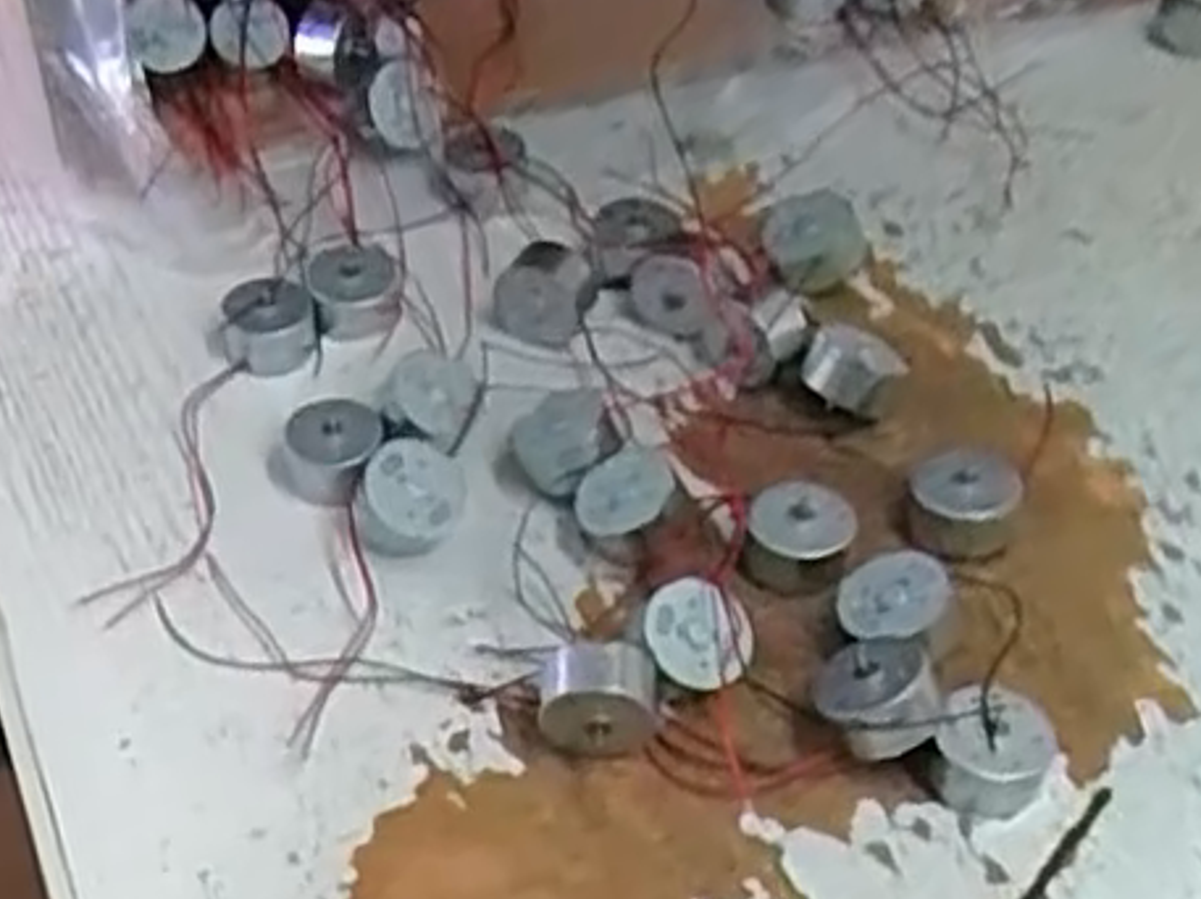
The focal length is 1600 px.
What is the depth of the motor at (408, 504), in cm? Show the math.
Edge pixels: (408, 437), (408, 557)
Real size ≈ 2.8 cm
Apparent size = 557 - 437 = 120 px
Distance from the camera = focal length · real size / apparent size = 1600 · 2.8 / 120 = 37.3 cm
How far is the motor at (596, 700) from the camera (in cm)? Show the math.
Edge pixels: (537, 700), (658, 700)
Real size ≈ 2.5 cm
Apparent size = 658 - 537 = 121 px
Distance from the camera = focal length · real size / apparent size = 1600 · 2.5 / 121 = 33.1 cm
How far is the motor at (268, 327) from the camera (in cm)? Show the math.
Edge pixels: (218, 327), (319, 328)
Real size ≈ 2.6 cm
Apparent size = √((319 - 218)² + (328 - 327)²) = 101 px
Distance from the camera = focal length · real size / apparent size = 1600 · 2.6 / 101 = 41.2 cm
